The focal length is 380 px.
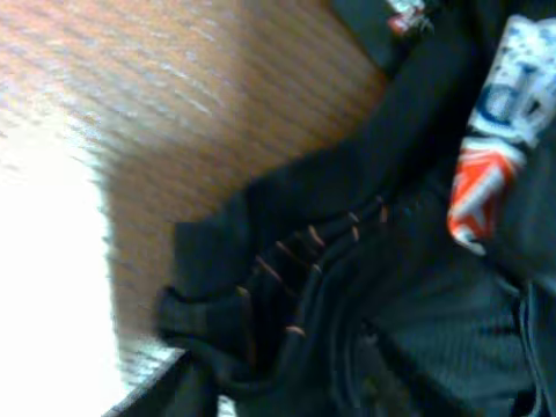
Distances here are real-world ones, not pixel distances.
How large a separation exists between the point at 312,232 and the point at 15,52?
7.2cm

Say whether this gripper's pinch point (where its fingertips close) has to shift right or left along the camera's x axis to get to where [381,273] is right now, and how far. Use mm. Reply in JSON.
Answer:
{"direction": "right", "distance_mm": 24}

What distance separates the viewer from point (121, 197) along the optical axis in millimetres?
86

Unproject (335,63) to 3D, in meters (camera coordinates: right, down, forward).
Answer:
(0.013, -0.033, 0.085)

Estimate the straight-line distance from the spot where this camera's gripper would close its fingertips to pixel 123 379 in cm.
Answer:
4.3

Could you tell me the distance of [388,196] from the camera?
9.1cm

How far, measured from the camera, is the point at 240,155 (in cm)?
8.8

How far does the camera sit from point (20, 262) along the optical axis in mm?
86

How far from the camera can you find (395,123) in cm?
8.7

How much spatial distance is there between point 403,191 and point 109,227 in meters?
0.070

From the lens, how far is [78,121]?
8.1 cm

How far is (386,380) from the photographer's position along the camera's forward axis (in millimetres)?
63

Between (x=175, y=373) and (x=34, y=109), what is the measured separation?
61 millimetres

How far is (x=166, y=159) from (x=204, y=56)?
2.4 cm

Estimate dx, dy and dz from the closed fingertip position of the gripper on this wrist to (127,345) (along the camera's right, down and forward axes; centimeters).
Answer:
(-4.0, 0.1, 0.1)

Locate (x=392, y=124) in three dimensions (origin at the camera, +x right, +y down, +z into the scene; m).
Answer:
(0.027, -0.020, 0.087)

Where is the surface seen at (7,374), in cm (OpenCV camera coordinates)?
(-6.6, 4.1, 9.3)

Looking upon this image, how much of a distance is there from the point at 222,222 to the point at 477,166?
0.061 meters

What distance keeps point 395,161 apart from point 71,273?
0.266 feet

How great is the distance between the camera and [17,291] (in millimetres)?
88

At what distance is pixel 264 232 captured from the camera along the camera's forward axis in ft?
0.294
